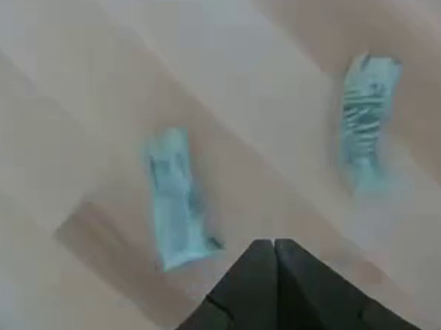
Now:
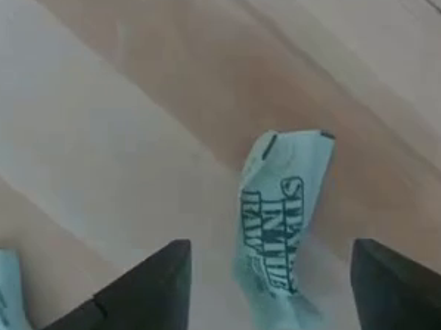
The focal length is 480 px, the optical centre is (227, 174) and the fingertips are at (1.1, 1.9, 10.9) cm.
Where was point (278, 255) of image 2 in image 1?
[367, 132]
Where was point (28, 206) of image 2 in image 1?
[198, 99]
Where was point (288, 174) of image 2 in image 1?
[375, 81]
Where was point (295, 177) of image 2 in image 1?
[379, 83]
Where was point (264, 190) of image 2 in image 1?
[360, 89]
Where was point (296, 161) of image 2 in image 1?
[380, 74]
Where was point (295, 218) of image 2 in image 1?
[378, 109]
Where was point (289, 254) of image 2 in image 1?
[374, 132]
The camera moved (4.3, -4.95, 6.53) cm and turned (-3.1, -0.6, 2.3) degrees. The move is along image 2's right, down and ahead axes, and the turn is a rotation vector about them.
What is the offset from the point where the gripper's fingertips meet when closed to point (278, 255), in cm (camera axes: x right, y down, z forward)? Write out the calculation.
In image 1: (367, 132)
Lens distortion: small
Without the rotation = (367, 132) rotated by (3.1, 0.6, -2.3) degrees = (371, 100)
Parallax in y = 100 - 255 = -155 px
Pixels from centre = 100 - 174 = -74 px
Depth = (focal length * move down - pixels from centre * move ahead) / parallax = (480 * (-4.95) - (-74) * 6.53) / (-155) = (-2376 - (-483.22)) / (-155) = -1892.78 / (-155) = 12.2 cm
Right of the camera = (x - centre x) * depth / focal length = (278 - 227) * 12.2 / 480 = 1.3 cm
Down from the camera = (y - centre y) * depth / focal length = (255 - 174) * 12.2 / 480 = 2.1 cm
Offset = (right, down, depth) - fingertips = (1.3, 2.1, 12.2) - (1.1, 1.9, 10.9) = (0.2, 0.2, 1.3) cm
If I closed now, would that point be between the fingertips? maybe
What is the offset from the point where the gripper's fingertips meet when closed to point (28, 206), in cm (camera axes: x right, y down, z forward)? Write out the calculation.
In image 1: (198, 99)
Lens distortion: small
Without the rotation = (198, 99) rotated by (3.1, 0.6, -2.3) degrees = (199, 73)
Parallax in x = 199 - 28 = 171 px
Pixels from centre = 199 - 227 = -28 px
Depth = (focal length * move right - pixels from centre * move ahead) / parallax = (480 * 4.3 - (-28) * 6.53) / 171 = (2064 - (-182.84)) / 171 = 2246.84 / 171 = 13.1 cm
Right of the camera = (x - centre x) * depth / focal length = (28 - 227) * 13.1 / 480 = -5.4 cm
Down from the camera = (y - centre y) * depth / focal length = (206 - 174) * 13.1 / 480 = 0.9 cm
Offset = (right, down, depth) - fingertips = (-5.4, 0.9, 13.1) - (1.1, 1.9, 10.9) = (-6.5, -1.0, 2.2) cm
If I closed now, would that point be between the fingertips? no
